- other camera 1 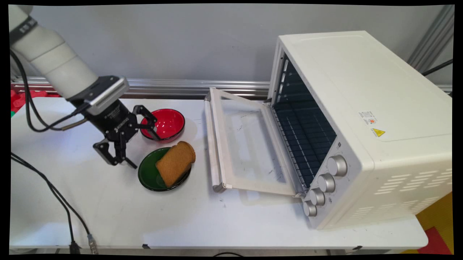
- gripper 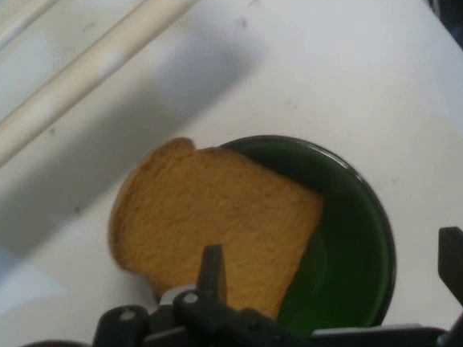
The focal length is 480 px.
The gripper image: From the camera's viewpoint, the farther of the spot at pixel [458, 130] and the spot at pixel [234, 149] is the spot at pixel [458, 130].
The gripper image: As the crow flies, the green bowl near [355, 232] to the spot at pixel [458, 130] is 11.8 cm.
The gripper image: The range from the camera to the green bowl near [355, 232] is 31.3 cm.
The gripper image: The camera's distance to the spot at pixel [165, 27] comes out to 28.1 cm.
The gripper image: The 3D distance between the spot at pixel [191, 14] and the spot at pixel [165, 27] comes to 12.0 cm.
